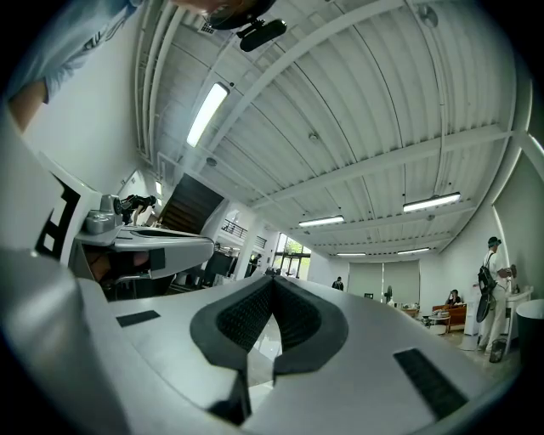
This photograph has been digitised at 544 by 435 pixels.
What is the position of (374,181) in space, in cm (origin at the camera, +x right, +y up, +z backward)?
(180.8, 54.6, -191.1)

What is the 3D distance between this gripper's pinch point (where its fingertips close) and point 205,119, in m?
1.92

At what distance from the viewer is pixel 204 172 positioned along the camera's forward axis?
2757mm

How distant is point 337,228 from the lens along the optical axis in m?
3.54

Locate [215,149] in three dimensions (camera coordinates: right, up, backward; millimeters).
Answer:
(-1150, 1248, -2266)

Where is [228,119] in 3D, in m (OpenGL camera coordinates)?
(-0.607, 1.244, -1.446)

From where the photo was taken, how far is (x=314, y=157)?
1.94 m

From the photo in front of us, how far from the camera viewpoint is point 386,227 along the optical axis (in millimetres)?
2915

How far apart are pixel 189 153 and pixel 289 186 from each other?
7.711ft

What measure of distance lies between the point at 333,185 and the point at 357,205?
0.86 metres

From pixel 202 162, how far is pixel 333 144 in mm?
2454

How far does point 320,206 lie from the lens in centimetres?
307.8

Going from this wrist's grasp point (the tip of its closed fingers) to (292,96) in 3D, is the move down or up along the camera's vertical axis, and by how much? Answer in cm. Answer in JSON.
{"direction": "up", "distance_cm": 143.8}

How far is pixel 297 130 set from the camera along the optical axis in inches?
63.32

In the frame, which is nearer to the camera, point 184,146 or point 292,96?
point 292,96

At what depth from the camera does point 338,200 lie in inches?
104.26

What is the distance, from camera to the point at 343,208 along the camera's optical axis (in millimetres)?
2858

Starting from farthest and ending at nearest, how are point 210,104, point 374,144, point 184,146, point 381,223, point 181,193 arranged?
point 181,193 → point 381,223 → point 184,146 → point 374,144 → point 210,104

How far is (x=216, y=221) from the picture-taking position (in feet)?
11.40

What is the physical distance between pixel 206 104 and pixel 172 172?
2752 millimetres

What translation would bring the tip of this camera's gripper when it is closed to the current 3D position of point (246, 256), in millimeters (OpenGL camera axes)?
(-702, -1135, -3173)

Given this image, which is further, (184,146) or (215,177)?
(215,177)

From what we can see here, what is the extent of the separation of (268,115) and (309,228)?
358.5cm

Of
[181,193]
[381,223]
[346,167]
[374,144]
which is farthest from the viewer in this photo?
[181,193]

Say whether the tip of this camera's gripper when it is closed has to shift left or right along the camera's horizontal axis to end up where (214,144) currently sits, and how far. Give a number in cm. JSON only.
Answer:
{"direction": "left", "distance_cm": 97.4}

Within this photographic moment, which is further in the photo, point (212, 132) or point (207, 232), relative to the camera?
point (207, 232)

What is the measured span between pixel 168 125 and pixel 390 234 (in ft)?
21.00
